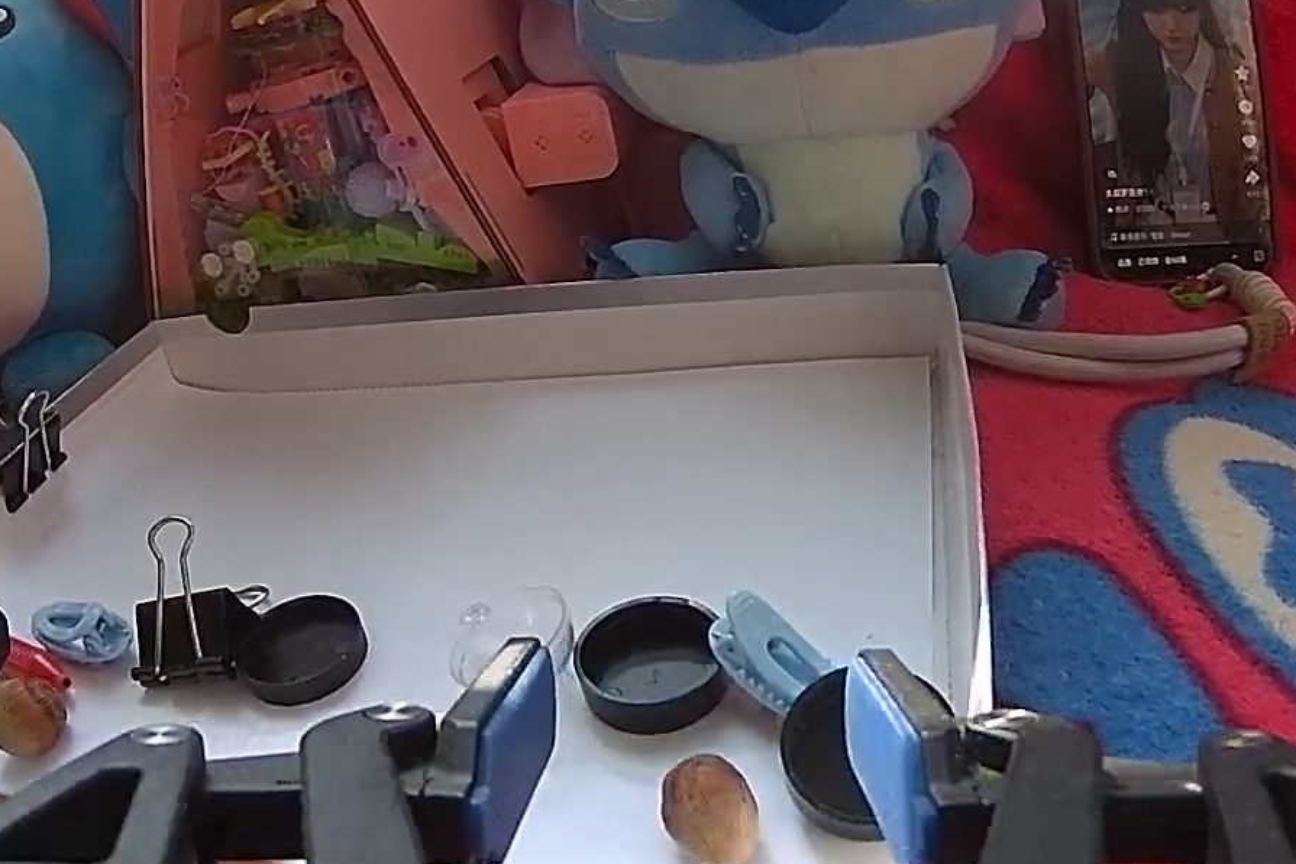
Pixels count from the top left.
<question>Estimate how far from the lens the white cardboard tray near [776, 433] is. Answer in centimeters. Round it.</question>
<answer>32 cm</answer>
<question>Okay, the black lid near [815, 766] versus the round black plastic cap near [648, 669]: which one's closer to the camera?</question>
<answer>the black lid</answer>
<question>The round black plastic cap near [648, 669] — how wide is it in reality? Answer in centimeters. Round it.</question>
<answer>3 cm</answer>
